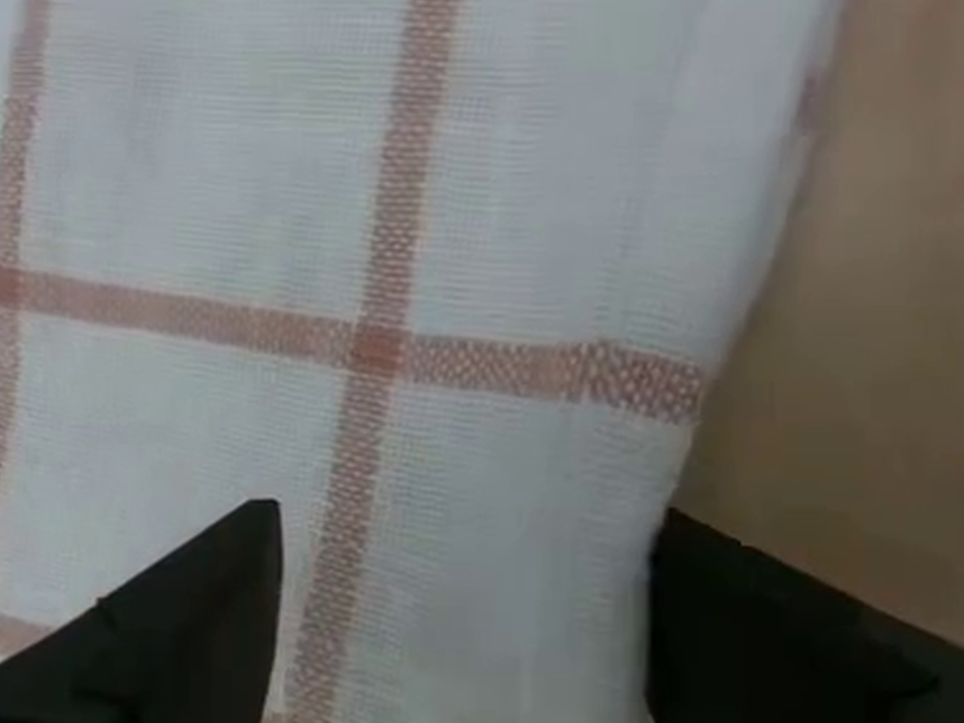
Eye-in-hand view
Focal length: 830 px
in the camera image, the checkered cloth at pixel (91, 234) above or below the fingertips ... above
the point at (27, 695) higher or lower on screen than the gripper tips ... lower
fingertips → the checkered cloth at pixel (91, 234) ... 3 in
